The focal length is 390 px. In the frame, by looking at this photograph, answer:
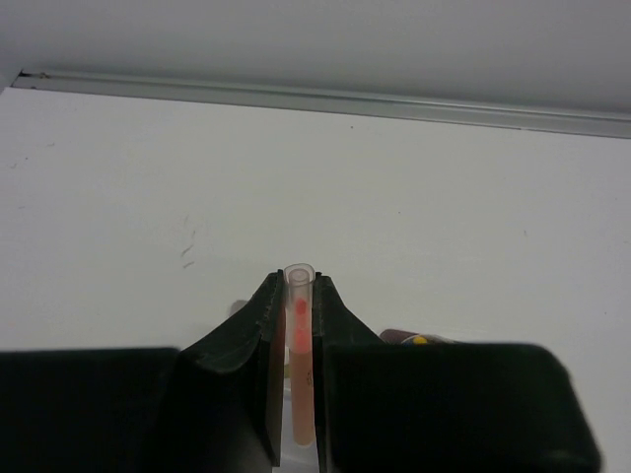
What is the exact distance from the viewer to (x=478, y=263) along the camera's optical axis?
1.307 feet

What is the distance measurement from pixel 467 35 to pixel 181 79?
39.4 centimetres

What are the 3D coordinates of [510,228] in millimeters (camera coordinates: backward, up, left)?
(-414, 9, -206)

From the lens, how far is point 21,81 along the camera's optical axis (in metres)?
0.57

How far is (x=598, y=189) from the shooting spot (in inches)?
16.92

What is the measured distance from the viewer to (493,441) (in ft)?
0.09

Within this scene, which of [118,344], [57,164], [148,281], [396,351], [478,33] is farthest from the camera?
[57,164]

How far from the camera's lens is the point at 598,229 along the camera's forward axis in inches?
16.06

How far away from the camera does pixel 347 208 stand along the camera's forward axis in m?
0.44

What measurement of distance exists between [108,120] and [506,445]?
0.60m

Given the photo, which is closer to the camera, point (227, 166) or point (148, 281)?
point (148, 281)

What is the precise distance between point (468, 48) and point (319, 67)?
7.49 inches

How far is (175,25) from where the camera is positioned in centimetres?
49.7

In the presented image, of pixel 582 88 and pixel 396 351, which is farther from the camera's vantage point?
pixel 582 88

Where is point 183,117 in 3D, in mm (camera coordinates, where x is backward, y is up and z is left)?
(-512, 159, 181)

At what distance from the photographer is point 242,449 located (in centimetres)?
6.8

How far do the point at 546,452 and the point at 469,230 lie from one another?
414mm

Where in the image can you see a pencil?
[299, 330]
